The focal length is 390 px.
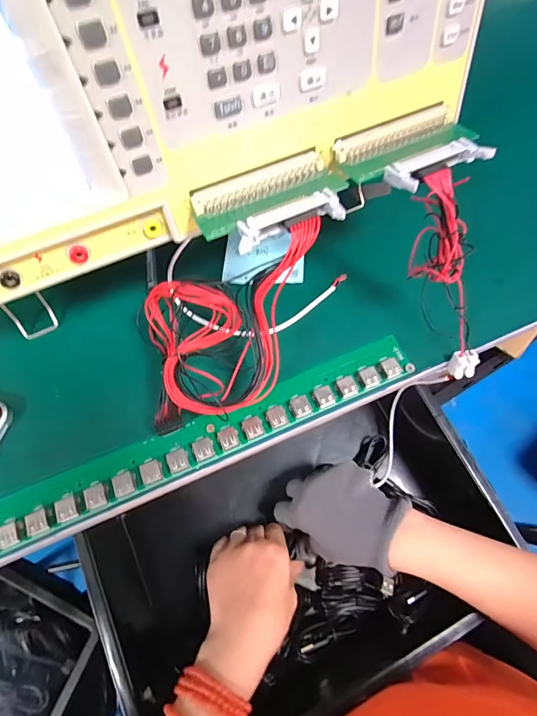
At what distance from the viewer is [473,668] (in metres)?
0.34

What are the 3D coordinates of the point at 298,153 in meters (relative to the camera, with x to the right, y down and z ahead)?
(0.020, -0.137, 0.260)

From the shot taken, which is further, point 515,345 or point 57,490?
point 515,345

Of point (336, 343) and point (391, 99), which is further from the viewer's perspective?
point (336, 343)

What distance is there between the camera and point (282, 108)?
0.771ft

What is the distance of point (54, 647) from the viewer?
1.469ft

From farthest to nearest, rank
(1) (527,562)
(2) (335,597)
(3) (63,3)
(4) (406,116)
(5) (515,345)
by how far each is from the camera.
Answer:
1. (5) (515,345)
2. (2) (335,597)
3. (1) (527,562)
4. (4) (406,116)
5. (3) (63,3)

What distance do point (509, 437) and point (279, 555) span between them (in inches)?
40.15

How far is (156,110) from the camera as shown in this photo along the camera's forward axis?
208 millimetres

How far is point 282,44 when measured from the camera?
21.1 cm

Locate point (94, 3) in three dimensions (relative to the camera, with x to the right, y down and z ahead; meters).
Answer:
(-0.077, -0.157, 0.171)

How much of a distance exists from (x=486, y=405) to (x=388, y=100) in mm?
1088

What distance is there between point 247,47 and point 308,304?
189 mm

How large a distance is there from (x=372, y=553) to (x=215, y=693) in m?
0.15

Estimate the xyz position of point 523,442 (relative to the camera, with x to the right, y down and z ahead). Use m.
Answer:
(0.718, 0.239, 1.091)

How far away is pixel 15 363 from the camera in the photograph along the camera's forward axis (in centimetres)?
33.0

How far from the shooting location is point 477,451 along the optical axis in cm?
117.8

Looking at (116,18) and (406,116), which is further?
(406,116)

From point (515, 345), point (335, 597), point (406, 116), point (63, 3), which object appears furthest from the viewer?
point (515, 345)

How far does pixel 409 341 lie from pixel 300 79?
0.674ft

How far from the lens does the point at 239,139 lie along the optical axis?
237 mm

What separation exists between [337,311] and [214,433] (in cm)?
15.0

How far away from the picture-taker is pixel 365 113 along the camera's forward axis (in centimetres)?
25.9
